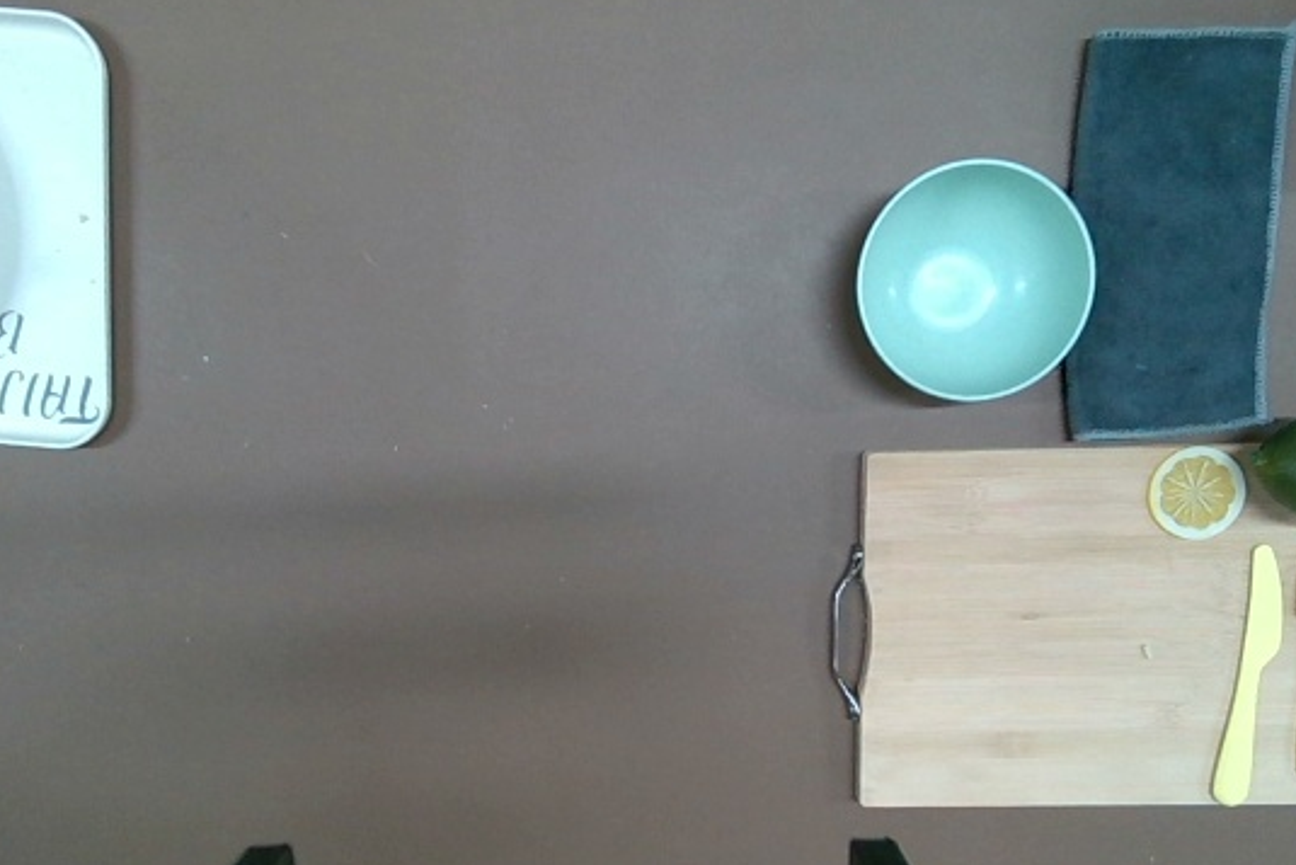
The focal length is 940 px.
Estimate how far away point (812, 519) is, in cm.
60.3
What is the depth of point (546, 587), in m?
0.615
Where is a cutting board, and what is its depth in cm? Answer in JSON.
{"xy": [1054, 645], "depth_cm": 60.2}
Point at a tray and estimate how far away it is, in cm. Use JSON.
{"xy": [10, 86], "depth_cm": 57.6}
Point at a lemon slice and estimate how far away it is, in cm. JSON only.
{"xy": [1200, 485], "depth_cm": 58.0}
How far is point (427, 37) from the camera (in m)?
0.566
